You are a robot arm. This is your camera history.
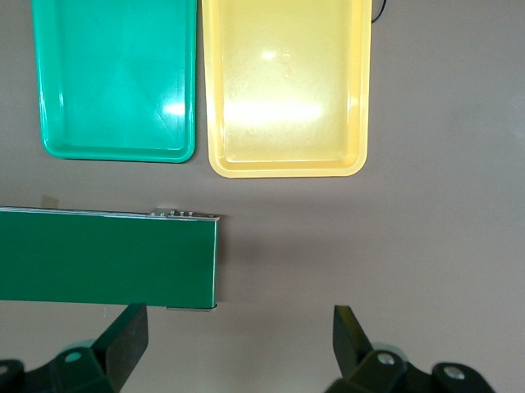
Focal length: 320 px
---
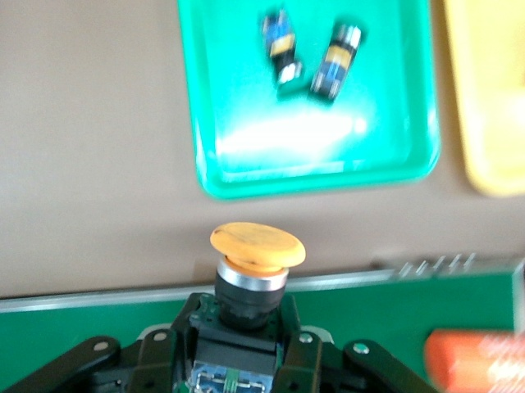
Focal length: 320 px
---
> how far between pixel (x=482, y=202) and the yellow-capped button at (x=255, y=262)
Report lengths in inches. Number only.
13.1
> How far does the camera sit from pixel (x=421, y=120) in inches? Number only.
13.1
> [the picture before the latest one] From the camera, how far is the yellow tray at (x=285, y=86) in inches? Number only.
21.2
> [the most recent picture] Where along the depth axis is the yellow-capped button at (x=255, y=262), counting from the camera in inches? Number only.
4.9
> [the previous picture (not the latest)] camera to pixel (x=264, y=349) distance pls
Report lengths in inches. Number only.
24.2
